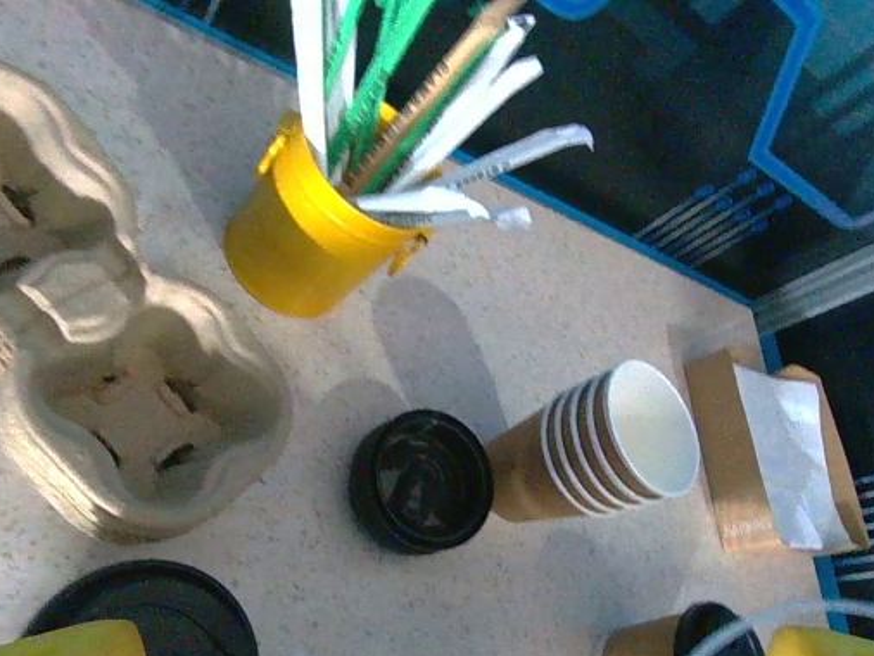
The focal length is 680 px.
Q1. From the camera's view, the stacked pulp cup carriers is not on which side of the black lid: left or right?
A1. Right

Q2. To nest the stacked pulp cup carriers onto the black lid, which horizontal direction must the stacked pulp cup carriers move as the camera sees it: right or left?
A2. Right

